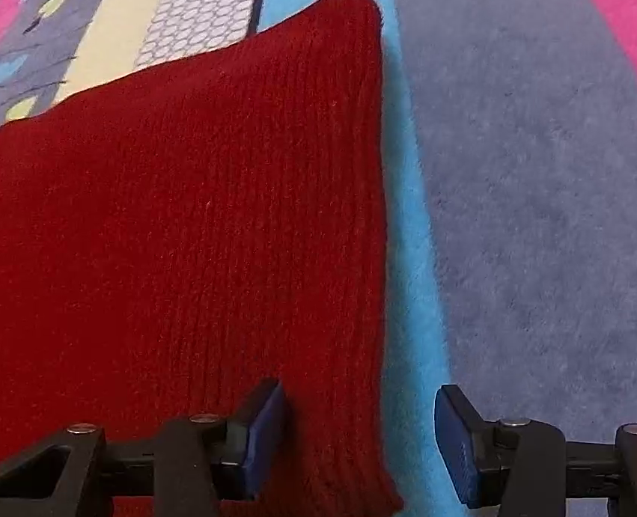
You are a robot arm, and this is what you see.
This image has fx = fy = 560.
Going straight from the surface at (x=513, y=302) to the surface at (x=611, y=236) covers 5.1 cm.
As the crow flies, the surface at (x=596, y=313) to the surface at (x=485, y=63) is 15.3 cm.
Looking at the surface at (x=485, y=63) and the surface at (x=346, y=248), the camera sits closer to the surface at (x=346, y=248).
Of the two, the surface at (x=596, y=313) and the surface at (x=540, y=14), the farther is the surface at (x=540, y=14).
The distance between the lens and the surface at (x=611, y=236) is 20.9 cm.
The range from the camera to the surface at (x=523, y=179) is 23.7 cm.
